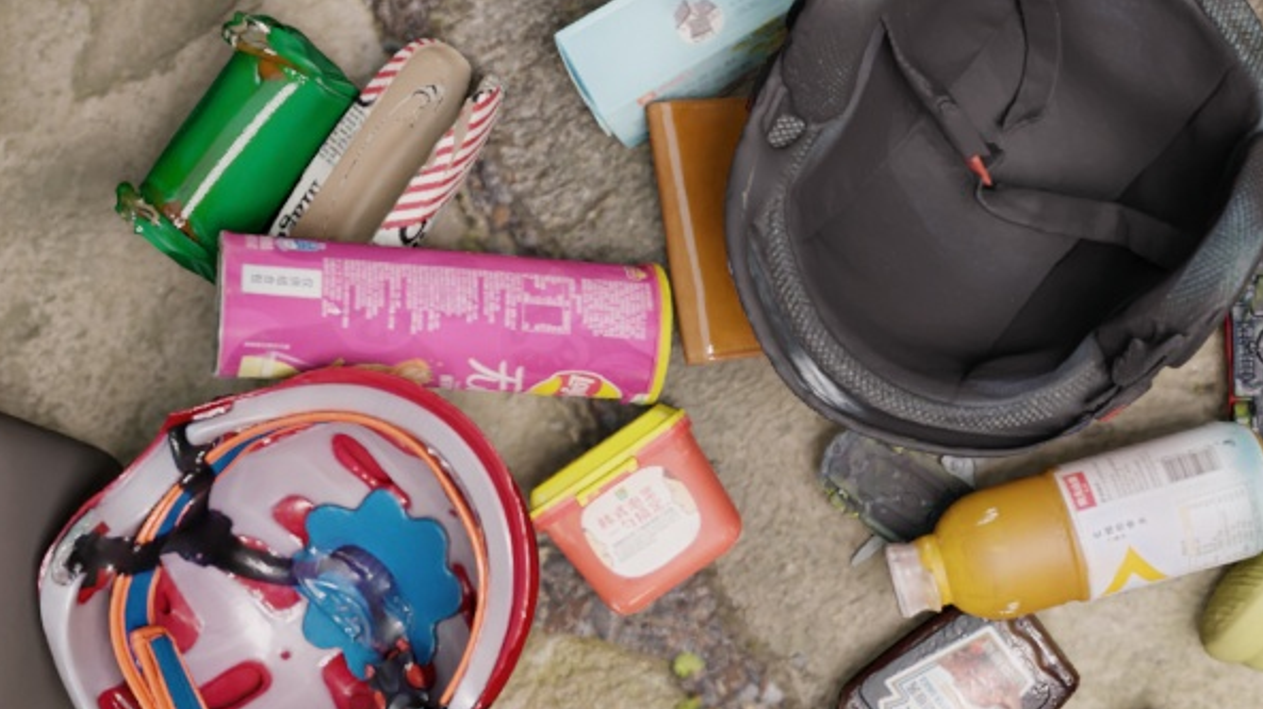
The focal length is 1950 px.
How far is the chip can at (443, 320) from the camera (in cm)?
95.1
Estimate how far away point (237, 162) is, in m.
0.94
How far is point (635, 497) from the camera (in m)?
0.94
